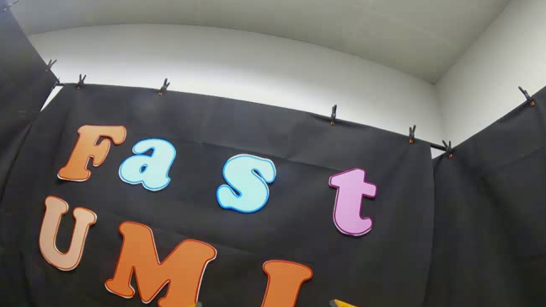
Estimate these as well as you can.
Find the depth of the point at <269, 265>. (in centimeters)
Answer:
73 centimeters, roughly.
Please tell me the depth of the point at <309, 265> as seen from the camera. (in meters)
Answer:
Roughly 0.73 meters.
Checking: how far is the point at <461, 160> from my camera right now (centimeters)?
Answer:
83 centimeters, roughly.
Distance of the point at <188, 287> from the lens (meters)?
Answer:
That's 0.67 meters.
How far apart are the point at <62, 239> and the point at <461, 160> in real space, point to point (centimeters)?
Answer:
They're about 147 centimeters apart.
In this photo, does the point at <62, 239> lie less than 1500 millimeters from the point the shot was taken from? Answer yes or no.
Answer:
yes
